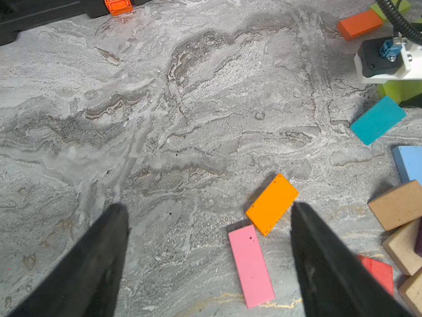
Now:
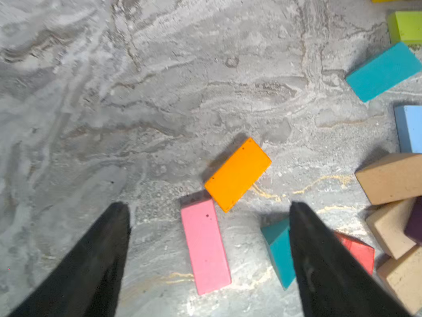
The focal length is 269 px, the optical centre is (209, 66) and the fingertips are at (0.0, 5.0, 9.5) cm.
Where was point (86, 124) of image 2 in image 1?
[149, 166]
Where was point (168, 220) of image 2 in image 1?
[217, 245]
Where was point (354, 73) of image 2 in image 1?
[355, 122]
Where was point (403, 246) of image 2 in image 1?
[415, 263]
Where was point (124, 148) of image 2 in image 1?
[179, 185]
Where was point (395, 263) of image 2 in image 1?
[412, 279]
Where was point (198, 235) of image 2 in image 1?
[244, 255]
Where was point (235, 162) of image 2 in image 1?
[268, 193]
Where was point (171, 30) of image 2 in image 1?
[211, 93]
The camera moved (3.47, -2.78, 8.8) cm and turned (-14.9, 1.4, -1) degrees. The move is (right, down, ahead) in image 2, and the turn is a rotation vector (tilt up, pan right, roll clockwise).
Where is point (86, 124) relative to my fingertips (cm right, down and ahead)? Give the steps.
Match in image 1: (149, 166)
Lens distortion: small
With the camera's turn undone = (149, 166) rotated by (14.9, -1.4, 1) degrees = (145, 91)
Parallax in x = 145 - 86 = 59 px
Pixels from centre = 145 - 209 = -64 px
Depth = (focal length * move right - pixels from centre * move ahead) / parallax = (269 * 3.47 - (-64) * 8.8) / 59 = (933.43 - (-563.2)) / 59 = 1496.63 / 59 = 25.4 cm
Right of the camera ~ -11.6 cm
Down from the camera ~ 5.2 cm
From the fingertips = (right, down, depth) - fingertips = (-11.6, 5.2, 25.4) - (0.0, 5.0, 9.5) = (-11.6, 0.2, 15.9) cm
If I closed now, would that point be between the fingertips? no
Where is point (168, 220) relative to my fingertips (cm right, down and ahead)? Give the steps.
Match in image 1: (217, 245)
Lens distortion: small
With the camera's turn undone = (217, 245) rotated by (14.9, -1.4, 1) degrees = (208, 157)
Parallax in y = 157 - 220 = -63 px
Pixels from centre = 157 - 66 = 91 px
Depth = (focal length * move down - pixels from centre * move ahead) / parallax = (269 * (-2.78) - 91 * 8.8) / (-63) = (-747.82 - 800.8) / (-63) = -1548.62 / (-63) = 24.6 cm
Right of the camera ~ -3.8 cm
Down from the camera ~ 13.2 cm
From the fingertips = (right, down, depth) - fingertips = (-3.8, 13.2, 24.6) - (0.0, 5.0, 9.5) = (-3.8, 8.2, 15.1) cm
If I closed now, would that point be between the fingertips? no
